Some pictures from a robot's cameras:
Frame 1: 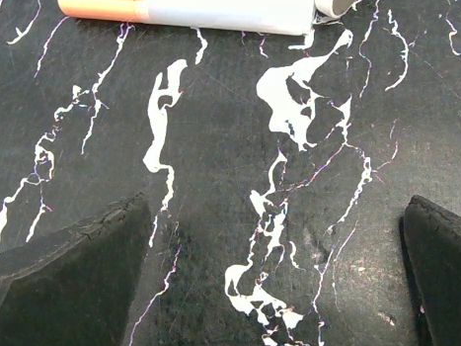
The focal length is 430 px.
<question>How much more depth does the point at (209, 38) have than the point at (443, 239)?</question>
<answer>78 mm.</answer>
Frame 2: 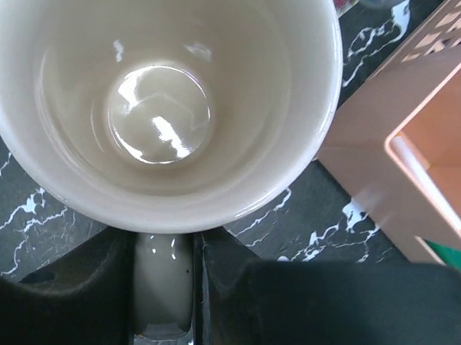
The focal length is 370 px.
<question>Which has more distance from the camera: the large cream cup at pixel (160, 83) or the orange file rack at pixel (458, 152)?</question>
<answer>The orange file rack.</answer>
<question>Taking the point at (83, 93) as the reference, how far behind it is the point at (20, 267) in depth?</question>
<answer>119 mm.</answer>
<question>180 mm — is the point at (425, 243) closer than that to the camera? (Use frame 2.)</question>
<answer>No.</answer>
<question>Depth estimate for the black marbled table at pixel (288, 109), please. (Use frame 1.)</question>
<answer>172 mm.</answer>
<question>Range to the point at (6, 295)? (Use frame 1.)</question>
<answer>75 mm.</answer>
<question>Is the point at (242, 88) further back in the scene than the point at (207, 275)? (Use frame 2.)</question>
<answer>Yes.</answer>
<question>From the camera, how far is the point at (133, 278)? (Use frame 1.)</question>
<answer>136 mm.</answer>
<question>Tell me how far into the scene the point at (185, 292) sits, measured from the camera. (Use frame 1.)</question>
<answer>157 mm.</answer>
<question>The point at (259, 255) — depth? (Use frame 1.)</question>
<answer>155 mm.</answer>
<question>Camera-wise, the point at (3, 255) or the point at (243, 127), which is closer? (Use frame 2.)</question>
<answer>The point at (243, 127).</answer>
